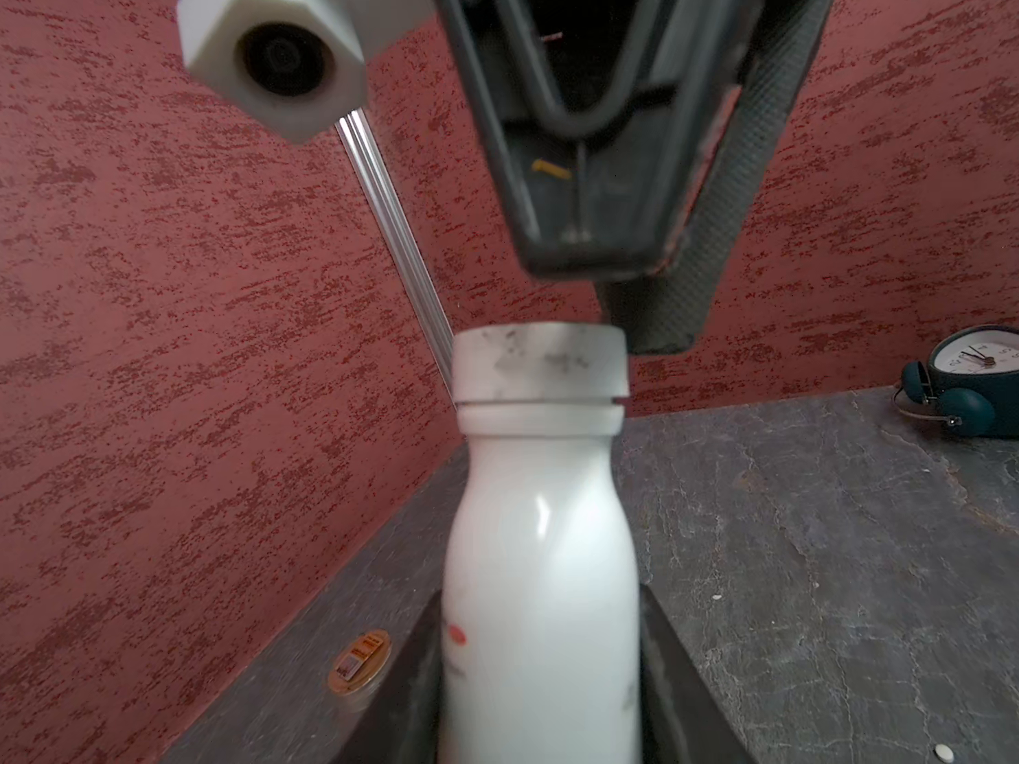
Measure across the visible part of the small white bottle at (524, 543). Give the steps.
True size: about 3.0 cm
Edges: (449, 543), (632, 543)
Apparent size = 632 - 449 = 183 px
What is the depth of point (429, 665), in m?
0.076
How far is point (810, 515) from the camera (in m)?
0.368
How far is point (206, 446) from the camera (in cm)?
48.1
